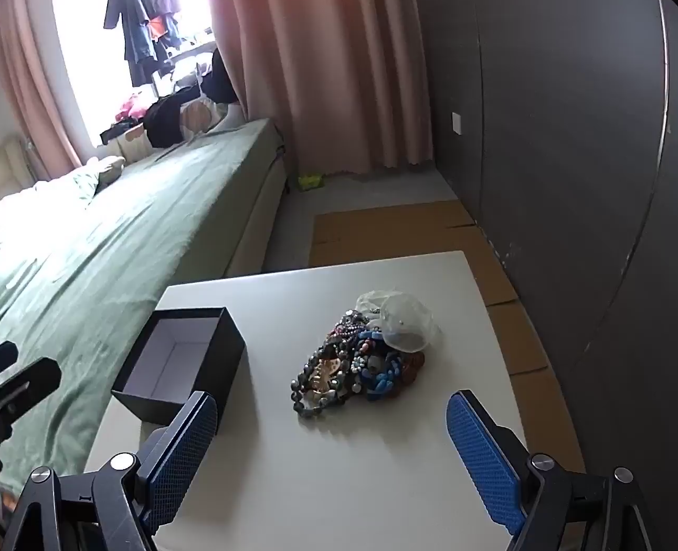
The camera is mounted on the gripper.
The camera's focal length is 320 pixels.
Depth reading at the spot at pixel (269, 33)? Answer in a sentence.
I'd say 123 centimetres.
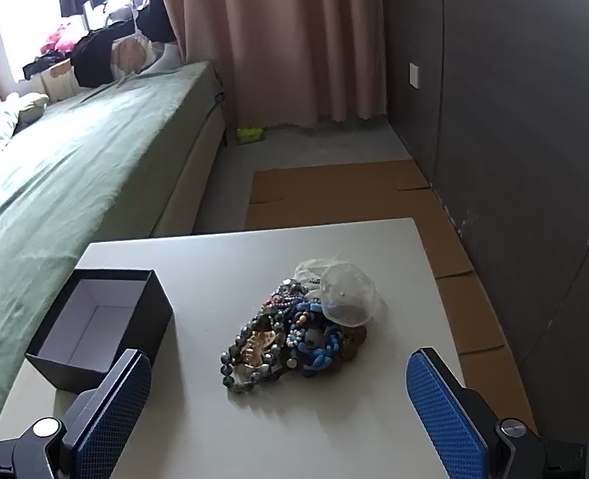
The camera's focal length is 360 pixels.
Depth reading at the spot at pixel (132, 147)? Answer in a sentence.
I'd say 75 centimetres.
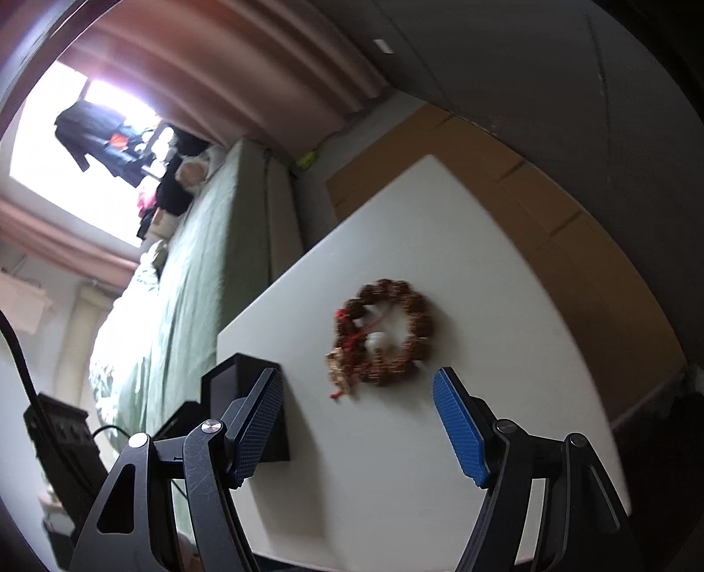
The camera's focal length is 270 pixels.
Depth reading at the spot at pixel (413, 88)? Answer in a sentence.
I'd say 98 centimetres.
